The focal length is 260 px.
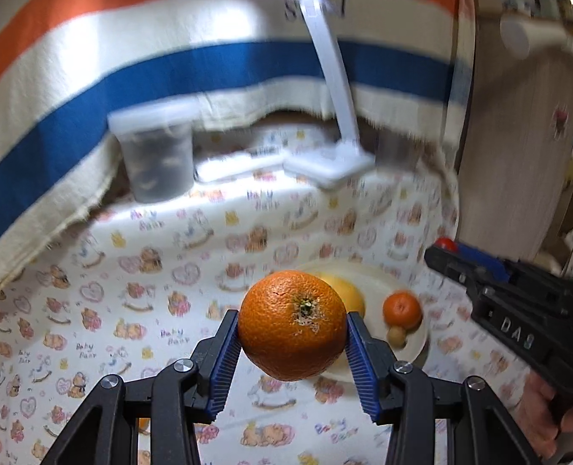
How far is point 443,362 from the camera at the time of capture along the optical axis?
0.241 meters

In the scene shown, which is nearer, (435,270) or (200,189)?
(435,270)

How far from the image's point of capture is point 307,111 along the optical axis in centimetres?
36.9

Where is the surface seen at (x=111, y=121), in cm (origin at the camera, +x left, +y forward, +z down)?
(17.5, 19.9, -11.5)

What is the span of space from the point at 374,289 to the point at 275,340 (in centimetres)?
29.3

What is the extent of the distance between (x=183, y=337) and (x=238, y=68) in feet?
1.059

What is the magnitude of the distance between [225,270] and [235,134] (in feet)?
0.648

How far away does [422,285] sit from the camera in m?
0.409

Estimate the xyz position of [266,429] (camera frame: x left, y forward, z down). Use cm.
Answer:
(2.0, 18.8, 18.1)

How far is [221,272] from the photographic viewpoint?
317 millimetres

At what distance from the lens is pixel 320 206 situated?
326 millimetres

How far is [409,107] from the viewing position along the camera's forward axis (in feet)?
0.897

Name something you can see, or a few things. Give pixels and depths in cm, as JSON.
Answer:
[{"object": "orange", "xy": [292, 324], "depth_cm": 9.2}, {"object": "tablecloth", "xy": [191, 263], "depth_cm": 29.4}]

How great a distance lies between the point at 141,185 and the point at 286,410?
0.277 m

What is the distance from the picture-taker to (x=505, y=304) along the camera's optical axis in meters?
0.083

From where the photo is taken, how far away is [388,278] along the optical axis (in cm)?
34.9

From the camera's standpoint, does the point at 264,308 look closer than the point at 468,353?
Yes

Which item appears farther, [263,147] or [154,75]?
[263,147]
